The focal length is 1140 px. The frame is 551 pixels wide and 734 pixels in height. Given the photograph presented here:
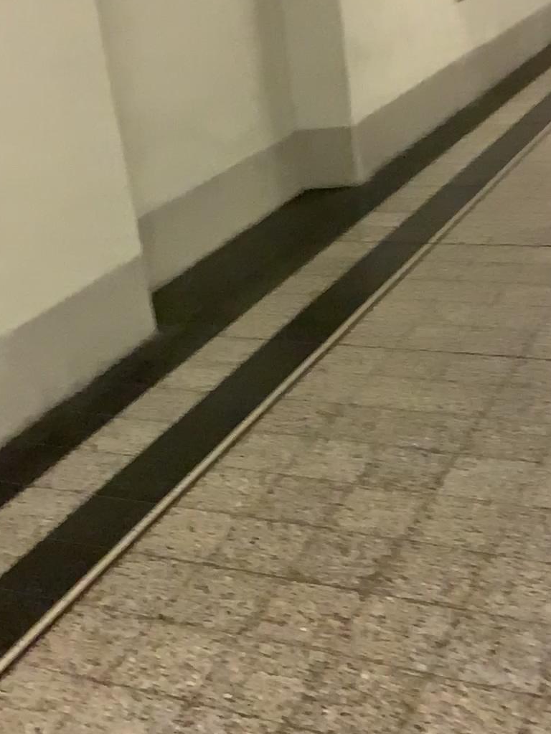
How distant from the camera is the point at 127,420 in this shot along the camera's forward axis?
3343 mm

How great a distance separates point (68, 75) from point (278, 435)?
1.32 metres

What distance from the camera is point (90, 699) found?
2.22 meters

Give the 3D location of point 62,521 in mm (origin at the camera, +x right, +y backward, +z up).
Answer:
(-518, -2847, -377)

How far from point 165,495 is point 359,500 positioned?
0.49 meters

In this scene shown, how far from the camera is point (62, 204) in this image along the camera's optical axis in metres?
3.51

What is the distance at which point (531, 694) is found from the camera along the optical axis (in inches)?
81.8

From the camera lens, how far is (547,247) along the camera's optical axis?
4.22 meters

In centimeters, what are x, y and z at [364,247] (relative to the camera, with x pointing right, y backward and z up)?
(35, -448, 47)

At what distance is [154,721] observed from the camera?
2.14 metres

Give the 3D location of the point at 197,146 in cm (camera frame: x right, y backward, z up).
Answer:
(-32, -471, 92)

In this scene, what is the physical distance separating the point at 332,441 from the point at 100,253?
3.70 feet

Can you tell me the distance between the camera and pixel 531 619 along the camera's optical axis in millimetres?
2269

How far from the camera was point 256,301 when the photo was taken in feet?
13.4

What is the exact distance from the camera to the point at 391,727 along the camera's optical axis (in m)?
2.05
